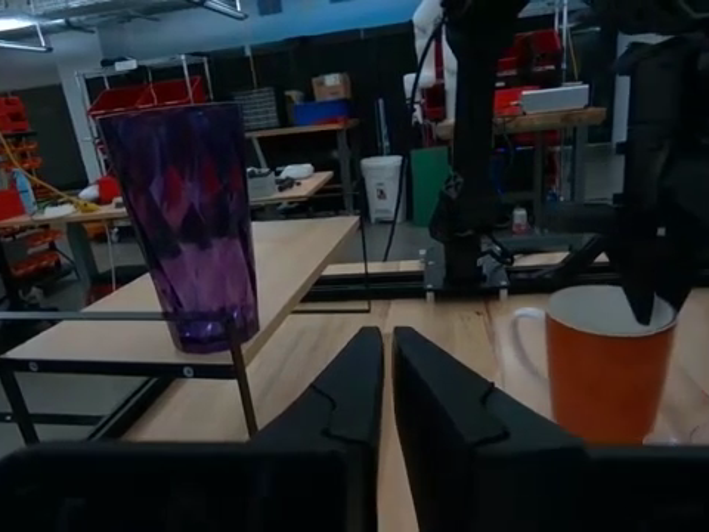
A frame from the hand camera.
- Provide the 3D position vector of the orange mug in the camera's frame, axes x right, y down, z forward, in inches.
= (7.8, 2.9, 13.3)
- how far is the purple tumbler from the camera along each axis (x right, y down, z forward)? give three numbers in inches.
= (-3.9, -2.8, 10.8)
